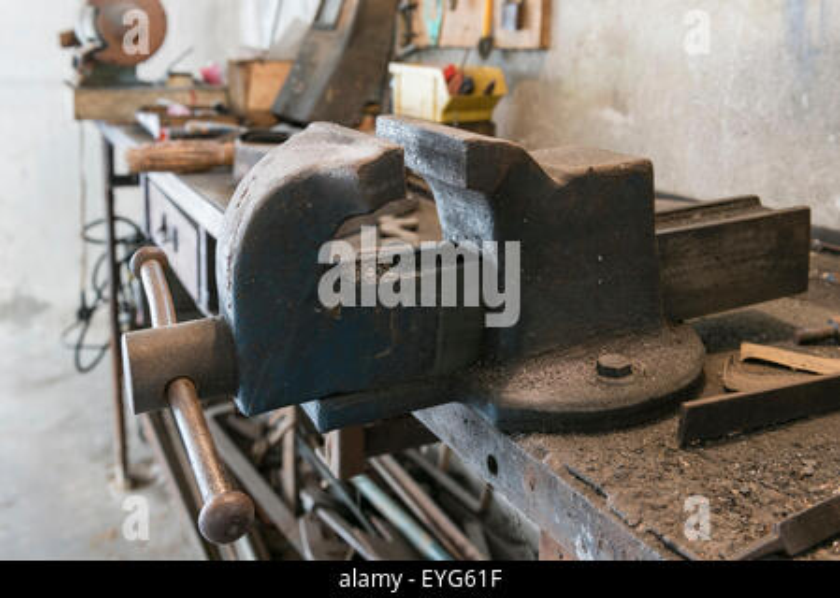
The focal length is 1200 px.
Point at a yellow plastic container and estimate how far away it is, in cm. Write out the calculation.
Pixel: (436, 98)
Edge pixels: (391, 88), (504, 96)
Apparent size = √((504 − 391)² + (96 − 88)²) = 113 px
Physical size ≈ 19.3 cm
Distance from the camera = focal length × physical size / apparent size = 1200 × 19.3 / 113 = 205.0 cm
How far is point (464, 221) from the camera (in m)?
1.386
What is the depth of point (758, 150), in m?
1.776
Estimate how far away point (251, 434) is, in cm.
272.7
